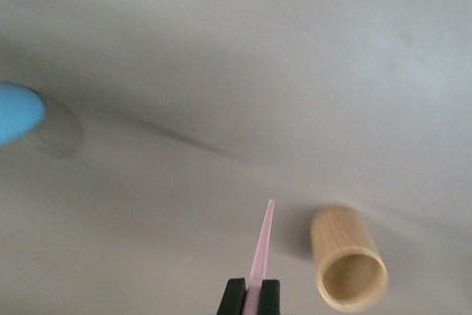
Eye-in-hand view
Question: If the blue cup near (6, 109) and the wooden cup near (352, 271) were both pushed rightward across the camera's view, which of the blue cup near (6, 109) or the wooden cup near (352, 271) would be in the lead?
Answer: The wooden cup.

Question: If I push the blue cup near (6, 109) from its right side, will it move away from the centre or toward the centre of the photo?
Answer: Away from the centre.

Question: If the camera pans steadily, which direction, left or right, makes the wooden cup near (352, 271) drop out of view soonest?
Answer: Left.

